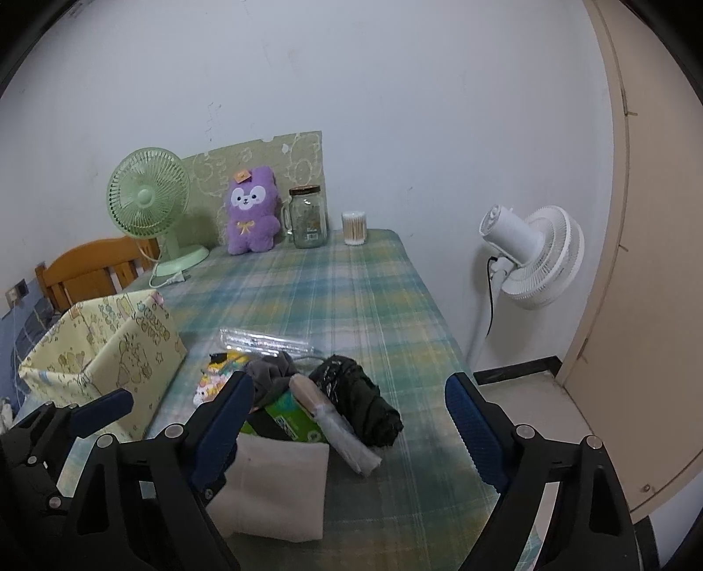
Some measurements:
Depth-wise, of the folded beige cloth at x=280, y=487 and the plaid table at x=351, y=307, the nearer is the folded beige cloth.
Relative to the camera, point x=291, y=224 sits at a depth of 59.5 cm.
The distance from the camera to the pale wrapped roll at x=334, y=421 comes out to 18.0 cm.
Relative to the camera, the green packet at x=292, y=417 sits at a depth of 19.1 cm.
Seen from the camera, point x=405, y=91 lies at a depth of 52.8 cm.
